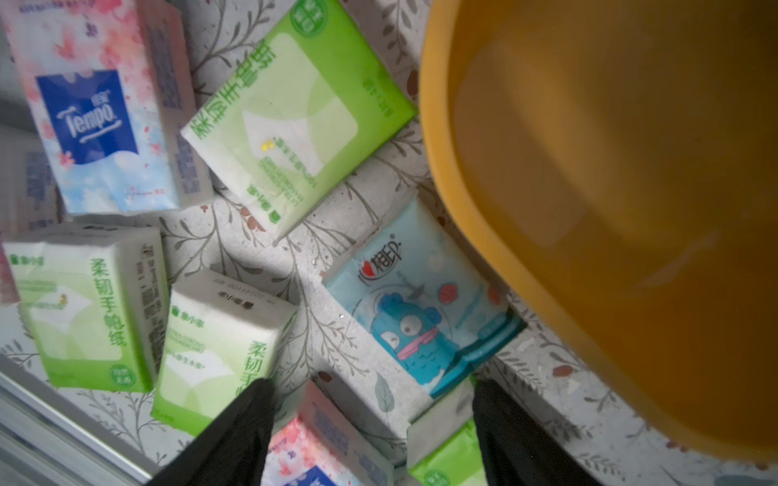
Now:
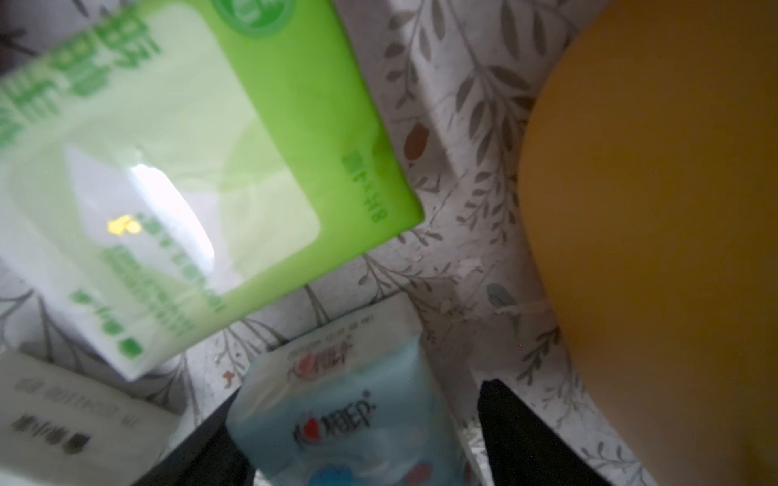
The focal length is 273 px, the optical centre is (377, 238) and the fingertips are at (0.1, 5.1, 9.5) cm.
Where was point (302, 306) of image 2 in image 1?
[361, 214]
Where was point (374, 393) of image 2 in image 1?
[397, 235]
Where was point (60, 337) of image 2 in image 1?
[229, 259]
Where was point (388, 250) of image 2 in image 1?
[411, 162]
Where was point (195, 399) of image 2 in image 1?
[304, 295]
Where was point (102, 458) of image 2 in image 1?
[261, 313]
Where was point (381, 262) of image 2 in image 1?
[407, 172]
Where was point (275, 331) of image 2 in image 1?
[347, 236]
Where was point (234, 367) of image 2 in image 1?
[325, 267]
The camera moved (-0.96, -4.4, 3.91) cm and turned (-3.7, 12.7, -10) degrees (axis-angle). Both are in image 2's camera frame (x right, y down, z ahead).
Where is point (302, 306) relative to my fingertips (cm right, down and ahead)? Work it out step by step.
Match in image 1: (361, 214)
Lens distortion: small
With the camera's turn undone = (361, 214) rotated by (3.7, -12.7, 10) degrees = (305, 187)
Parallax in y = 187 - 306 = -119 px
Pixels from centre = 187 - 238 = -51 px
Depth = (focal length * move down - pixels from centre * move ahead) / parallax = (273 * (-4.4) - (-51) * 3.91) / (-119) = (-1201.2 - (-199.41)) / (-119) = -1001.79 / (-119) = 8.4 cm
Right of the camera = (x - centre x) * depth / focal length = (302 - 377) * 8.4 / 273 = -2.3 cm
Down from the camera = (y - centre y) * depth / focal length = (306 - 238) * 8.4 / 273 = 2.1 cm
From the fingertips = (right, down, depth) - fingertips = (-2.3, 2.1, 8.4) - (0.1, 5.1, 9.5) = (-2.4, -3.0, -1.1) cm
If I closed now, would that point be between the fingertips? no
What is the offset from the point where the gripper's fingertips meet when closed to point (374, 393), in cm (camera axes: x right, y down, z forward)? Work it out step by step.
Match in image 1: (397, 235)
Lens distortion: small
With the camera's turn undone = (397, 235) rotated by (3.7, -12.7, 10) degrees = (338, 215)
Parallax in y = 215 - 393 = -178 px
Pixels from centre = 215 - 238 = -23 px
Depth = (focal length * move down - pixels from centre * move ahead) / parallax = (273 * (-4.4) - (-23) * 3.91) / (-178) = (-1201.2 - (-89.93)) / (-178) = -1111.27 / (-178) = 6.2 cm
Right of the camera ~ -0.1 cm
Down from the camera ~ 3.3 cm
From the fingertips = (right, down, depth) - fingertips = (-0.1, 3.3, 6.2) - (0.1, 5.1, 9.5) = (-0.2, -1.8, -3.3) cm
If I closed now, would that point be between the fingertips? no
